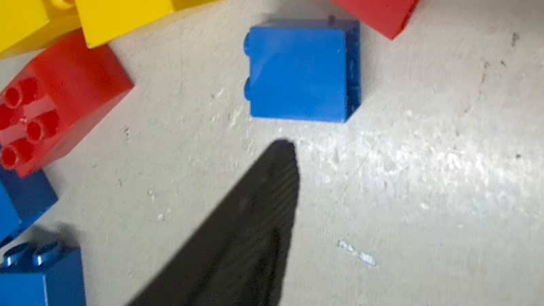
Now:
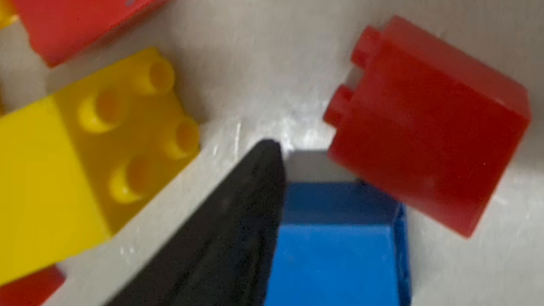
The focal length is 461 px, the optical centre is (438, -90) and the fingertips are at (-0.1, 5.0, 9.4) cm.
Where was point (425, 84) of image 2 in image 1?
out of view
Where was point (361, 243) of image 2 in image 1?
[323, 41]
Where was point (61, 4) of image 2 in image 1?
out of view
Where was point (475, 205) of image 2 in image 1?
[399, 18]
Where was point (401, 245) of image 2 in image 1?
[353, 55]
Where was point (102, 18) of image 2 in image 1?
out of view
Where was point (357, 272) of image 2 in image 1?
[320, 61]
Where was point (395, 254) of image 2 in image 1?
[346, 51]
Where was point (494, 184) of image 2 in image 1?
[413, 6]
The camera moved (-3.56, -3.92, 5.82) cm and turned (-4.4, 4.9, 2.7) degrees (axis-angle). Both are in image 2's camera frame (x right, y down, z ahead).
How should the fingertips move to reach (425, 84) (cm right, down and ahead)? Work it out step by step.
In image 1: out of view, so can't triangulate
Depth ≈ 10.5 cm
Right of the camera ≈ -0.3 cm
Down from the camera ≈ 3.7 cm
From the fingertips = (right, down, depth) − fingertips = (-0.3, 3.7, 10.5) − (-0.1, 5.0, 9.4) = (-0.2, -1.3, 1.1) cm
Would the fingertips close on that exact spot? no
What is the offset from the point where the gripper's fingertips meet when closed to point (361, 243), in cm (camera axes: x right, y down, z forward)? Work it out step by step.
In image 1: (323, 41)
Lens distortion: small
Corrected for the turn = (323, 41) rotated by (4.4, -4.9, -2.7) degrees = (288, 12)
Parallax in y = 12 − 243 = -231 px
Pixels from centre = 12 − (-90) = 102 px
Depth = (focal length × move down − pixels from centre × move ahead) ÷ parallax = (461 × (-3.92) − 102 × 5.82) ÷ (-231) = (-1807.12 − 593.64) ÷ (-231) = -2400.76 ÷ (-231) = 10.4 cm
Right of the camera ≈ -1.7 cm
Down from the camera ≈ 7.1 cm
From the fingertips = (right, down, depth) − fingertips = (-1.7, 7.1, 10.4) − (-0.1, 5.0, 9.4) = (-1.6, 2.1, 1.0) cm
Would the fingertips close on that exact spot? no
